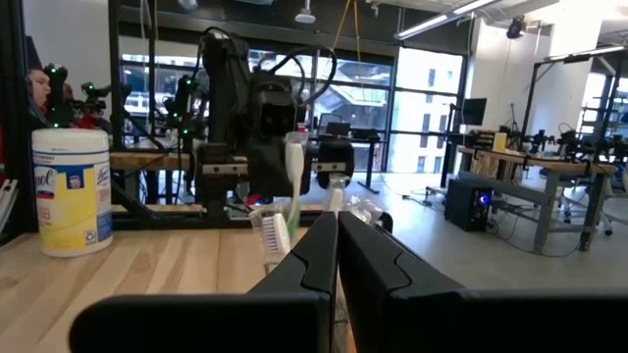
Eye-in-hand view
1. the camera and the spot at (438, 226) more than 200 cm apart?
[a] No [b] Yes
[b] Yes
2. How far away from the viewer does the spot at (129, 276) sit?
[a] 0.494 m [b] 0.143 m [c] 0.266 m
[a] 0.494 m
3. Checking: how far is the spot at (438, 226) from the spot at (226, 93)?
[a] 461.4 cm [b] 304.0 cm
[b] 304.0 cm
